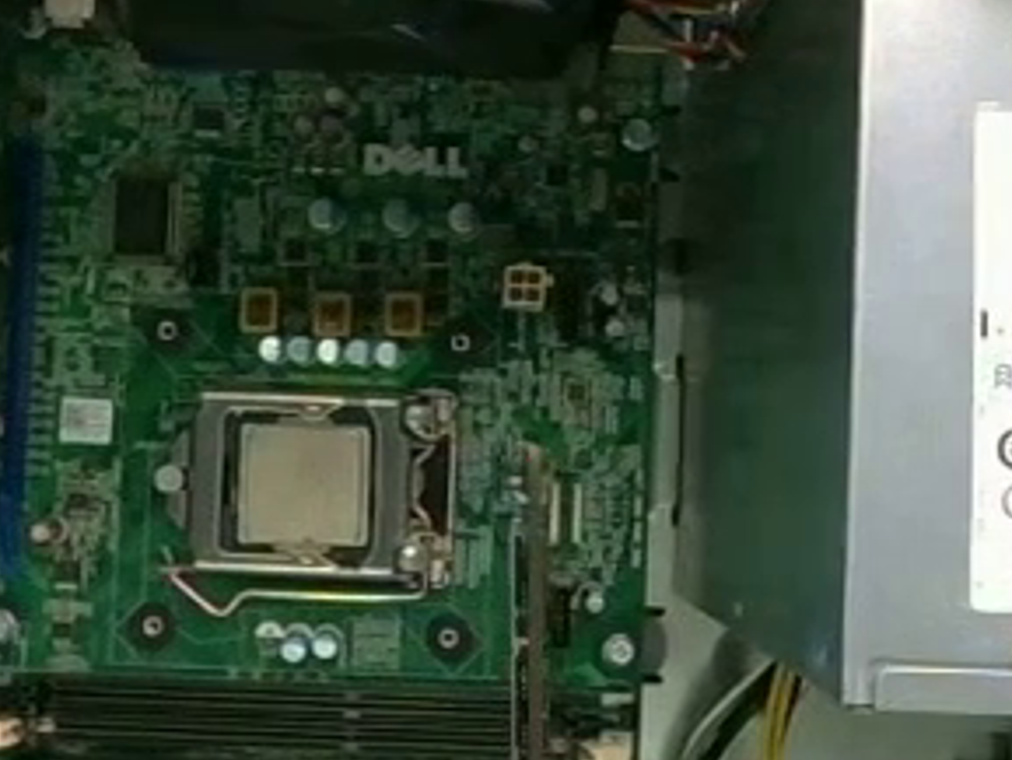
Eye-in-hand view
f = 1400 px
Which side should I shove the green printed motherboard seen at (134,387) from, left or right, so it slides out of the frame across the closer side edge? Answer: Right.
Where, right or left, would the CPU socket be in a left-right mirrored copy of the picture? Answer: Right.
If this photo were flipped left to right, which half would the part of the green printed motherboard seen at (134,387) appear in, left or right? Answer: Right.
